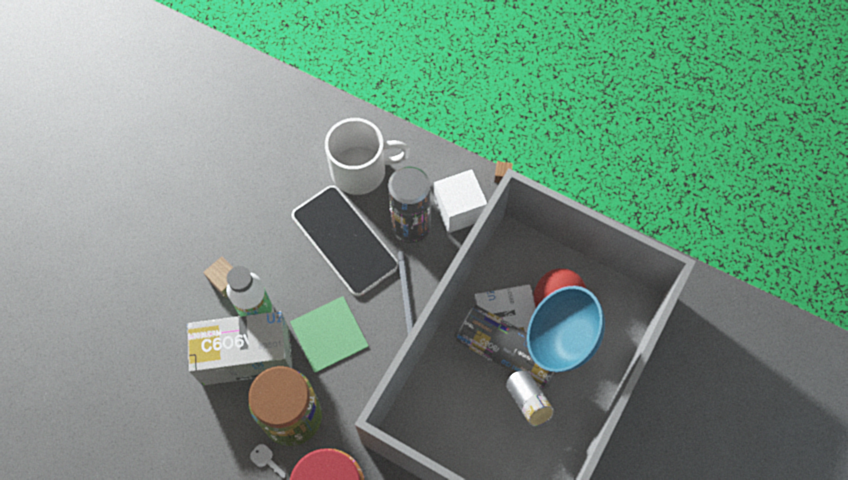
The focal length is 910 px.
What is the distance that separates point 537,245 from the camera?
1.254m

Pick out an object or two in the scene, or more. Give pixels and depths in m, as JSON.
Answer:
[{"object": "bowl", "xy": [566, 329], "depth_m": 1.123}, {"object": "tile", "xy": [329, 334], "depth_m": 1.205}]

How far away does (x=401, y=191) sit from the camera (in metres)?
1.142

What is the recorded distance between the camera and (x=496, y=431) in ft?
3.785

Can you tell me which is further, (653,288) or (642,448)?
(653,288)

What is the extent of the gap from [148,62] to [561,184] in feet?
3.882

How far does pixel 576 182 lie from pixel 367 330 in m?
1.189

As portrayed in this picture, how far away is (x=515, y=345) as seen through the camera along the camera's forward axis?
1.121m

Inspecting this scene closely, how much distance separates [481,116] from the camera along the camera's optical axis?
7.716 ft

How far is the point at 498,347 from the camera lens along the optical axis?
112.3 cm

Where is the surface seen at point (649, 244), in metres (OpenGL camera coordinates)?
(0.280, -0.006, -1.127)

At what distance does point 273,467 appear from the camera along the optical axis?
113.8 centimetres

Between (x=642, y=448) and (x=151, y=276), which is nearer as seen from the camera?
(x=642, y=448)

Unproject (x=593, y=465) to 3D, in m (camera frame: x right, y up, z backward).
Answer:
(0.191, -0.254, -1.022)

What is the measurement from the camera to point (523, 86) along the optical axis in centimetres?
238.7

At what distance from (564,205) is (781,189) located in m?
1.321

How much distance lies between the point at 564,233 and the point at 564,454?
0.953 ft

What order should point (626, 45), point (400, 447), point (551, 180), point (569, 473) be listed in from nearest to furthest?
point (400, 447), point (569, 473), point (551, 180), point (626, 45)
